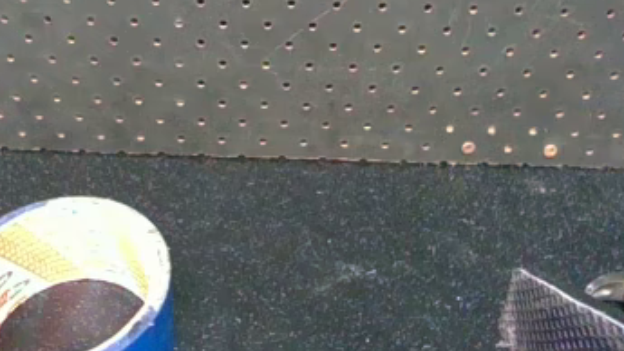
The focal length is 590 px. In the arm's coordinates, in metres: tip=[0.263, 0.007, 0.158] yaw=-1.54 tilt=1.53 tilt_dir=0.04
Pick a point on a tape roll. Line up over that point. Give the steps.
Tape roll: at (60, 274)
Where the gripper would land: below the image
Error right in the image ≈ -0.084 m
Error up in the image ≈ 0.135 m
Image right, in the arm's axes = (cos(yaw), sin(yaw)) = (cos(-1.54), sin(-1.54)) = (0.031, -1.000)
Image up, in the arm's axes = (-sin(yaw), cos(yaw)) = (1.000, 0.031)
Move = error right · image right + error up · image up = -0.084 · (0.031, -1.000) + 0.135 · (1.000, 0.031) = (0.132, 0.088) m
Goal = tip + move = (0.263, 0.007) + (0.132, 0.088) = (0.395, 0.095) m
Distance to move = √(0.132² + 0.088²) = 0.159 m
Lined up before moving (within 0.02 m)? 0.159 ≥ 0.02, so no
